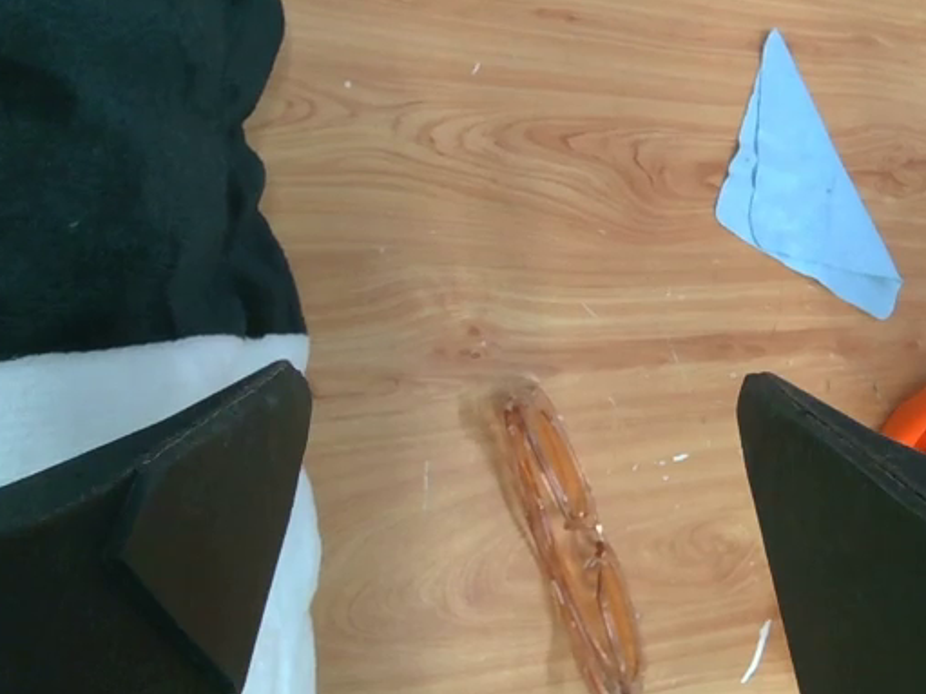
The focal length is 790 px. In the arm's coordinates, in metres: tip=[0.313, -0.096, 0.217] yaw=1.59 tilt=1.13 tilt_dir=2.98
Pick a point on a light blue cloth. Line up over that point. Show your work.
Light blue cloth: at (789, 202)
Where the gripper would land: (347, 420)
Error right in the picture ≈ 0.240 m
Error up in the picture ≈ 0.131 m
Picture right, in the arm's axes = (cos(yaw), sin(yaw)) = (cos(1.59), sin(1.59)) = (-0.019, 1.000)
Picture up, in the arm's axes = (-sin(yaw), cos(yaw)) = (-1.000, -0.019)
Move = error right × picture right + error up × picture up = 0.240 × (-0.019, 1.000) + 0.131 × (-1.000, -0.019) = (-0.136, 0.238) m
New position = tip + move = (0.313, -0.096) + (-0.136, 0.238) = (0.177, 0.142) m
Length of the move = √((-0.136)² + 0.238²) = 0.274 m
Lined up before the move (within 0.02 m)? 0.274 ≥ 0.02, so no
